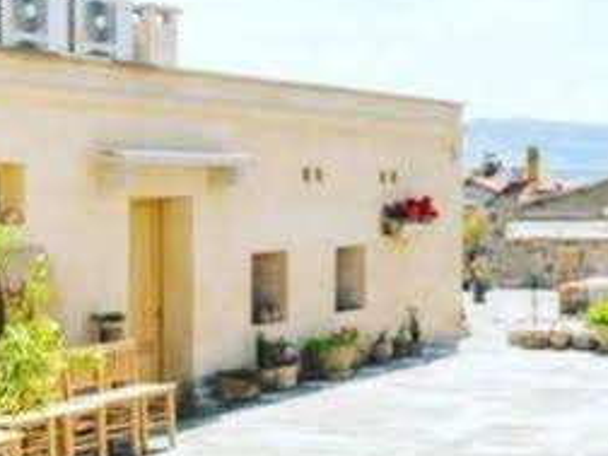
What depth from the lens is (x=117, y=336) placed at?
15190 mm

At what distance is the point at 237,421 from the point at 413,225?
21.2 feet

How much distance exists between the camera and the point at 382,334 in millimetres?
20730

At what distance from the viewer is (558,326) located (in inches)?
879

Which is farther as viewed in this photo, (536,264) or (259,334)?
(536,264)

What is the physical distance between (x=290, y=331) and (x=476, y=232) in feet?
71.2

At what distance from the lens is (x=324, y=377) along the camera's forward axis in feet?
61.5

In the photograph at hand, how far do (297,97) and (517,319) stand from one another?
32.0 ft

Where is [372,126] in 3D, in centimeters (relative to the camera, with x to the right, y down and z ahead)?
(105, -154, 2062)

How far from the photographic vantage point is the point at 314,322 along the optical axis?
19.3 m

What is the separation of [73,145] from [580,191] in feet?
107

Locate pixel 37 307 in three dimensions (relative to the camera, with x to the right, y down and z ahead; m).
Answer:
(-2.35, 0.72, 12.81)

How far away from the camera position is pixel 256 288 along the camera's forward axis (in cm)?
1857

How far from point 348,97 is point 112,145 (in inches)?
208

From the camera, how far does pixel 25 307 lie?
1359 cm

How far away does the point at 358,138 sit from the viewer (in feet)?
66.8

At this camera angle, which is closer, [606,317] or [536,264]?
[606,317]

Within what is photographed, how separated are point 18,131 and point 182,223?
2888 mm

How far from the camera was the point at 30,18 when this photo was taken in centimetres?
1594

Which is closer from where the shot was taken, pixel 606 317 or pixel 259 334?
pixel 259 334

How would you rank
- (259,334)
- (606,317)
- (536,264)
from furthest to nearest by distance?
(536,264), (606,317), (259,334)

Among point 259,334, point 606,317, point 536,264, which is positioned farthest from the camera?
point 536,264

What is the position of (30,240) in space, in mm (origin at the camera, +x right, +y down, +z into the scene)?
(-2727, 120, 14477)
